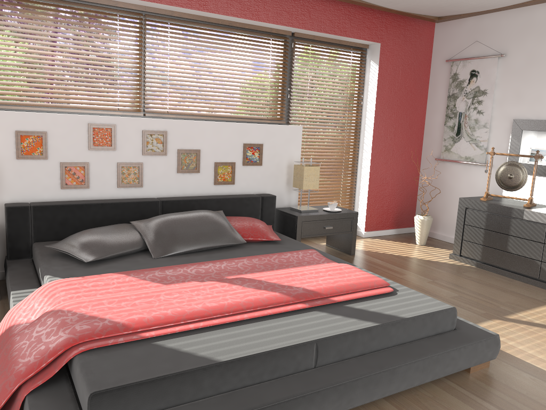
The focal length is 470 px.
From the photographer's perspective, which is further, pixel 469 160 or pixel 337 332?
pixel 469 160

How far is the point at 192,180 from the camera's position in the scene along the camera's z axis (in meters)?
4.05

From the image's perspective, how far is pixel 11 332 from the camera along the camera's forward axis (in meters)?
2.19

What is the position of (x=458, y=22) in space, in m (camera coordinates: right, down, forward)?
(2.00, -1.96, 5.09)

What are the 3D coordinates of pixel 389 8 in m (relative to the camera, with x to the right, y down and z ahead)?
(1.13, -1.90, 4.58)

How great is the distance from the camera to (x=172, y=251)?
3138 mm

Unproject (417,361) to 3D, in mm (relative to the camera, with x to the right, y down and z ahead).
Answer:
(657, 713, 2155)

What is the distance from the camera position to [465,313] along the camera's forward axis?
3.23 m

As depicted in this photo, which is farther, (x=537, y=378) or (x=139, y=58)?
(x=139, y=58)

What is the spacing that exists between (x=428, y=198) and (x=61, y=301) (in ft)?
14.4

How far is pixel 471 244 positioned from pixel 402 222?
4.09 feet

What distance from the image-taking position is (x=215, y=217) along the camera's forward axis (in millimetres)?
3461

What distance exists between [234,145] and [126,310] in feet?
7.70

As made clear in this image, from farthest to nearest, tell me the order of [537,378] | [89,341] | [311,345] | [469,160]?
[469,160]
[537,378]
[311,345]
[89,341]

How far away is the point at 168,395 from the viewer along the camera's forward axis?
1692mm

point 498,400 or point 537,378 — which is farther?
point 537,378

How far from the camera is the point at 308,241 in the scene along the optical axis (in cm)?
503

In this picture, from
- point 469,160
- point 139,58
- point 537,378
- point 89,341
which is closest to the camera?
point 89,341

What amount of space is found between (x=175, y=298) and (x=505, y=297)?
103 inches

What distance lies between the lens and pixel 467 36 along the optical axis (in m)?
5.00

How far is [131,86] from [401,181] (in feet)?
10.4

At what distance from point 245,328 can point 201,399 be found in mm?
402

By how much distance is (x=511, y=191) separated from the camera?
14.1 ft
